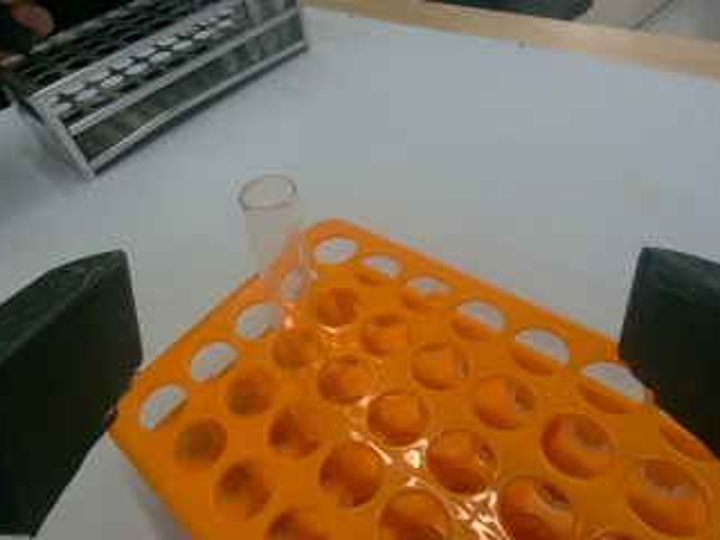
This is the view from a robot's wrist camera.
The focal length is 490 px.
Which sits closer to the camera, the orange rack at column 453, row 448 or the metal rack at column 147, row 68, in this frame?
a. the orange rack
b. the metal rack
a. the orange rack

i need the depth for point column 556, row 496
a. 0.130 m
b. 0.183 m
a. 0.130 m

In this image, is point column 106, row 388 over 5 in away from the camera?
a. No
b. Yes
a. No

